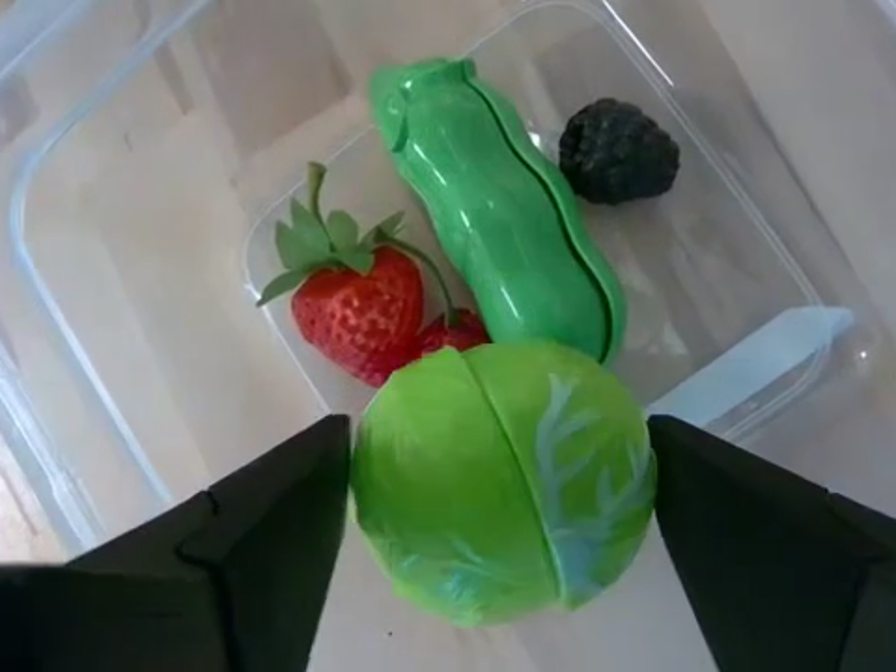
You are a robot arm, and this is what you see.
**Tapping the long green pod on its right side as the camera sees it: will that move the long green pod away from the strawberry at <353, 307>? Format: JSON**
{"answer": "no"}

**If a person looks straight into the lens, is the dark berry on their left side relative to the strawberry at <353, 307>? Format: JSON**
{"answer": "yes"}

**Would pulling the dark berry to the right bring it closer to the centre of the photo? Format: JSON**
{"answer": "no"}

